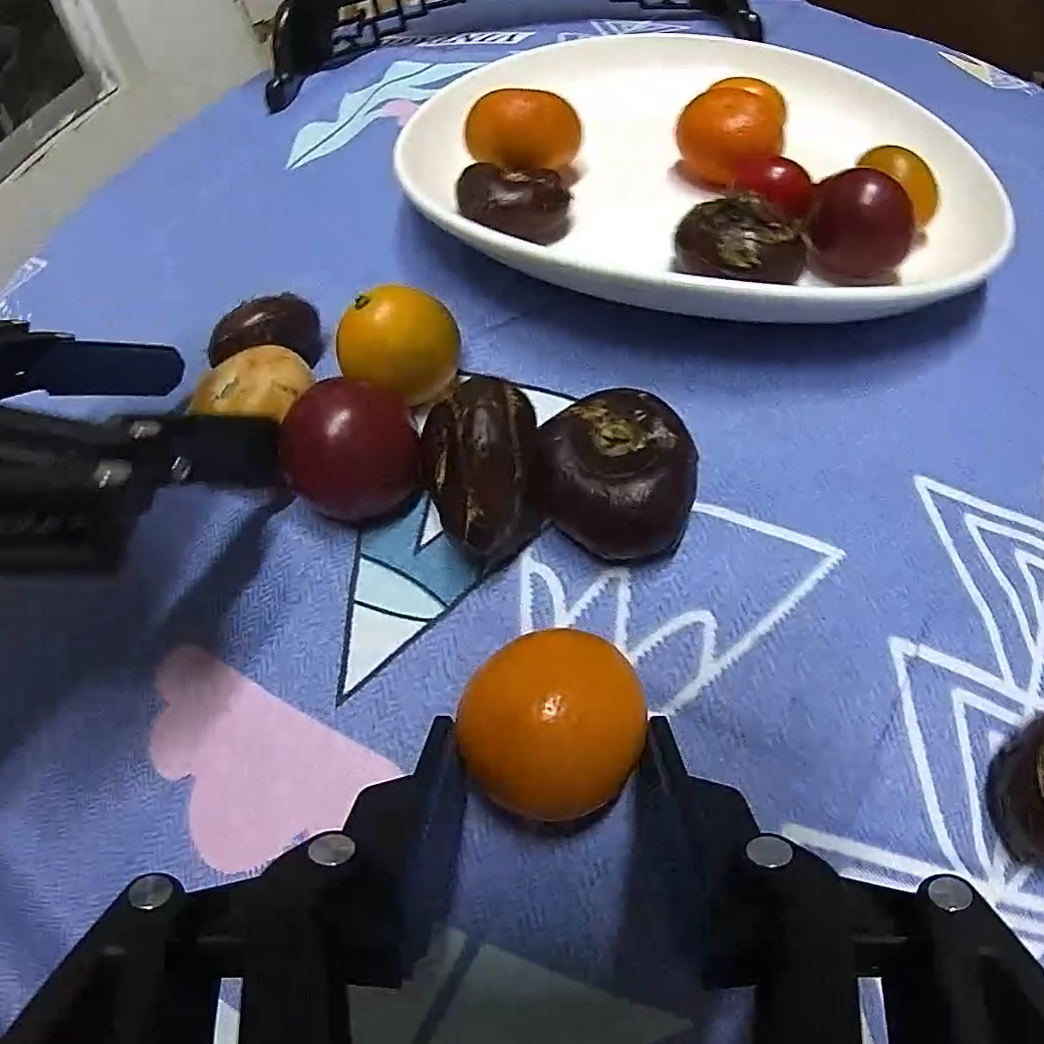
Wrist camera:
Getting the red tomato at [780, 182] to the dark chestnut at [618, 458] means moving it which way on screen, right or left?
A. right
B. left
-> B. left
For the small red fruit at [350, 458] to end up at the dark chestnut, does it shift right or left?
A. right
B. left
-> A. right
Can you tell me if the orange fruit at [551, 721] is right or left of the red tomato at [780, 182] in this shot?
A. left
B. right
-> A. left
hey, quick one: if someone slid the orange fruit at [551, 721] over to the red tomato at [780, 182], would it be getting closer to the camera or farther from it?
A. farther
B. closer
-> A. farther
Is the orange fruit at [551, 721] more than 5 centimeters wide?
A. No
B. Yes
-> A. No
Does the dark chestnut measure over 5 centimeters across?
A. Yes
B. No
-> B. No
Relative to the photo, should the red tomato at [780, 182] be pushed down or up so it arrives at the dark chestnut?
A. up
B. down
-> B. down
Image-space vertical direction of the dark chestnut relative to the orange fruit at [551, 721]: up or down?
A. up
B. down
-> A. up
